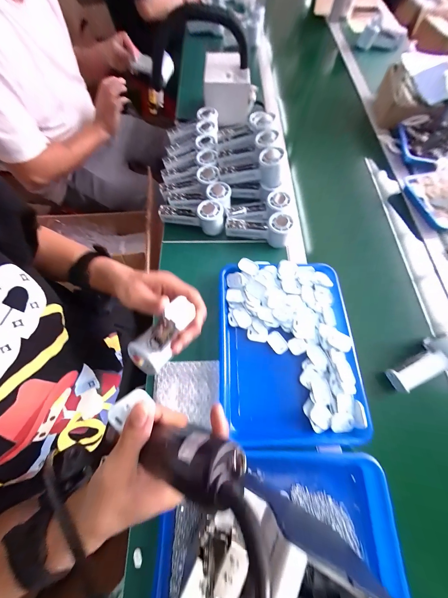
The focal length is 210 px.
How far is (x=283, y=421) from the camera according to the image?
37.8 centimetres

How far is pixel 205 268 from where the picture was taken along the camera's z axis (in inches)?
23.70

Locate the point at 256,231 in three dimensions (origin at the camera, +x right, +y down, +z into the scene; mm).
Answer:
(75, -153, 490)

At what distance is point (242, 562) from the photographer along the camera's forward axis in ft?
0.749

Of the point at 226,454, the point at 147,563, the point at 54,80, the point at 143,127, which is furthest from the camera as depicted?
the point at 143,127

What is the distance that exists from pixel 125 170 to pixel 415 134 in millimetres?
941

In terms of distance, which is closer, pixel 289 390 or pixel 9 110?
pixel 289 390

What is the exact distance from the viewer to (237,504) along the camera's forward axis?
11.4 cm

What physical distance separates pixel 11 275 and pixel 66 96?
75.5 cm

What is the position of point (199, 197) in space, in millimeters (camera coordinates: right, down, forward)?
(-60, -244, 519)

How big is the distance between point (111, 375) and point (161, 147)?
45.09 inches

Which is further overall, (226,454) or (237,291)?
(237,291)

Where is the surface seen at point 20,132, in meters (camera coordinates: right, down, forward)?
(-0.522, -0.427, 0.551)

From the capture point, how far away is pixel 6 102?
505 millimetres

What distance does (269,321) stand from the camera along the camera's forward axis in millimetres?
419

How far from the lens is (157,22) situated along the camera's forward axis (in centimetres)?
82.2

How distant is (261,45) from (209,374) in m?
1.340

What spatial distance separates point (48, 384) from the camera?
0.263 m

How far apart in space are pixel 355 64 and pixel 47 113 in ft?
3.903

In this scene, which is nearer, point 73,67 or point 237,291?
point 237,291

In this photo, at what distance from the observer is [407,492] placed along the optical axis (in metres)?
0.570

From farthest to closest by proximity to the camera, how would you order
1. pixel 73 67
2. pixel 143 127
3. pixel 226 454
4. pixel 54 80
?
1. pixel 143 127
2. pixel 73 67
3. pixel 54 80
4. pixel 226 454

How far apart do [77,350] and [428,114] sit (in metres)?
1.004
